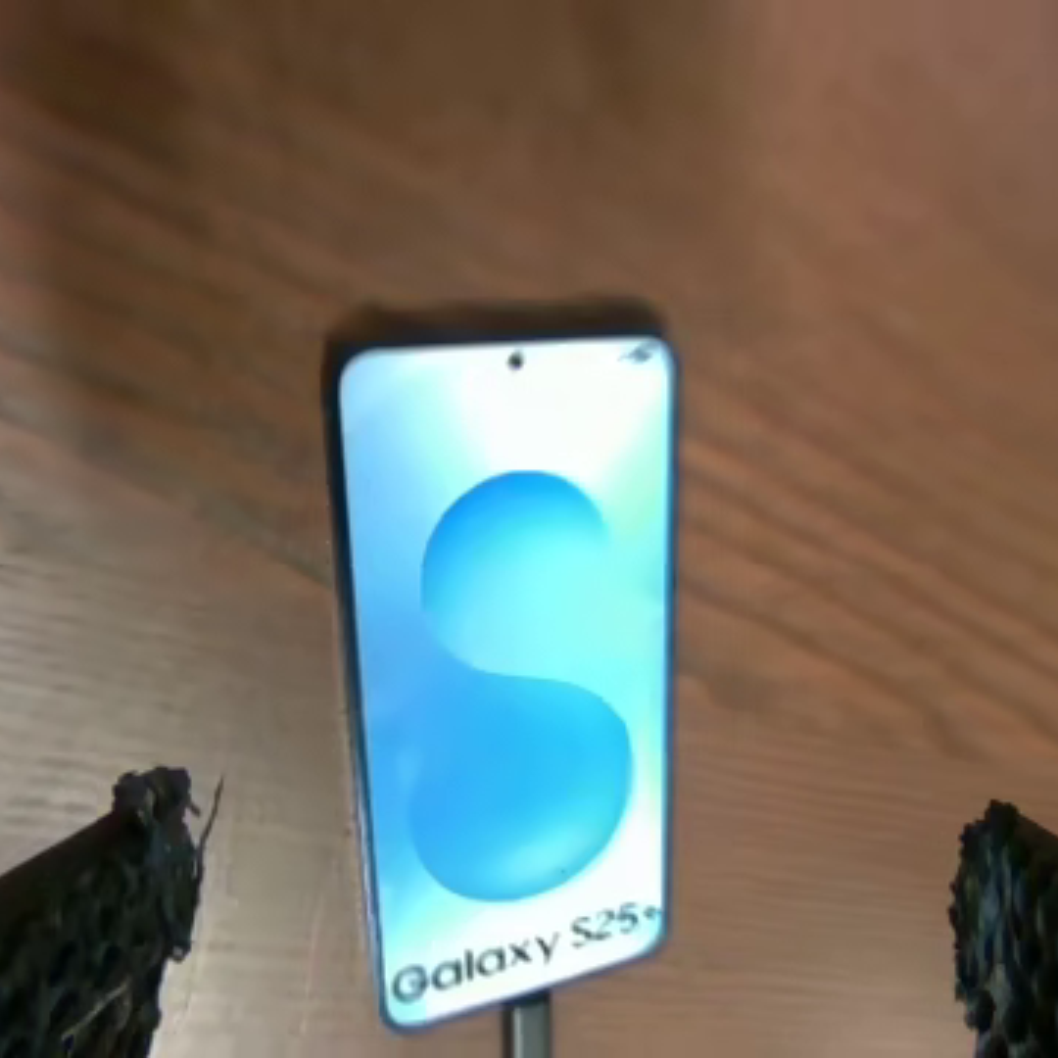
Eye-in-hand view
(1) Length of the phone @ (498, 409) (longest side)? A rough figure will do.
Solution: 16 cm
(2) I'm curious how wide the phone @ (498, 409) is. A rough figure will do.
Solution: 7 cm
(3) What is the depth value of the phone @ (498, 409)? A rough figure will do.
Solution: 19 cm
